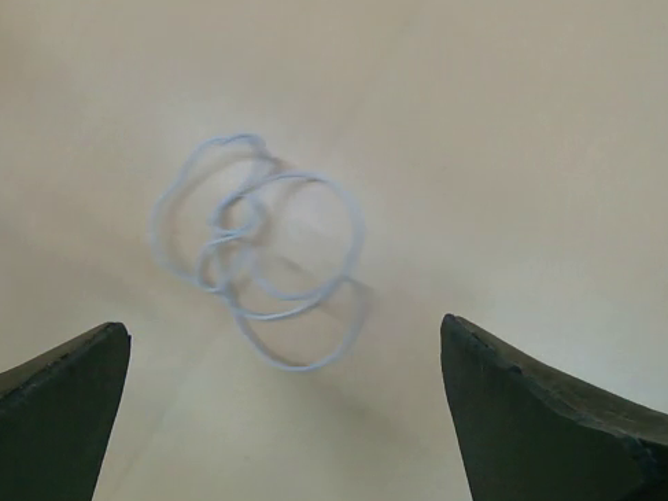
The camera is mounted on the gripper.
please estimate depth for pixel (406, 302)
23.9 centimeters, roughly.

Give the 3D distance separating pixel (567, 89) and pixel (460, 88).
Around 4.4 centimeters, point to point.

Estimate how far from the lens pixel (460, 88) is.
It's roughly 24.2 centimeters from the lens.

What distance separates pixel (442, 65) from the camera?
It's 24.4 centimeters away.

I want to know how far pixel (427, 143) is from the camera.
Somewhere near 24.2 centimeters.

